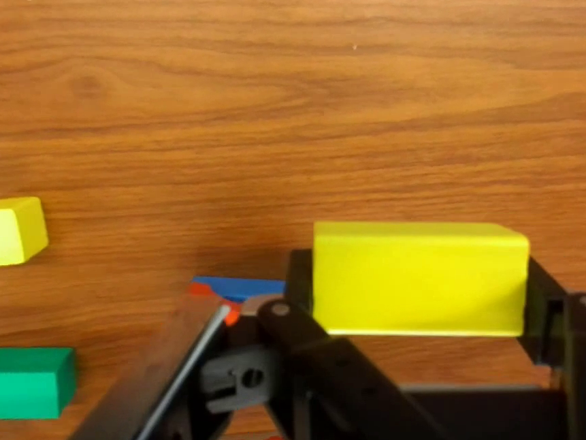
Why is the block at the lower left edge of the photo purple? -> The block at the lower left edge is green, not purple.
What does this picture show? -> A black gripper holds a yellow block above a wood-grain surface, with other colored blocks nearby.
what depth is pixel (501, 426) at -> The camera is separated from pixel (501, 426) by 8.4 cm.
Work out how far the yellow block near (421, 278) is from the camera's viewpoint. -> Judging by eye, the yellow block near (421, 278) is 14.3 cm from the camera.
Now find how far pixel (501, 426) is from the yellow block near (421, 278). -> Measured point to point, the yellow block near (421, 278) and pixel (501, 426) are 6.2 cm apart.
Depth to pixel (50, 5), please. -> Judging by eye, pixel (50, 5) is 25.9 cm from the camera.
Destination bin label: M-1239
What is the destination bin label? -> M-1239
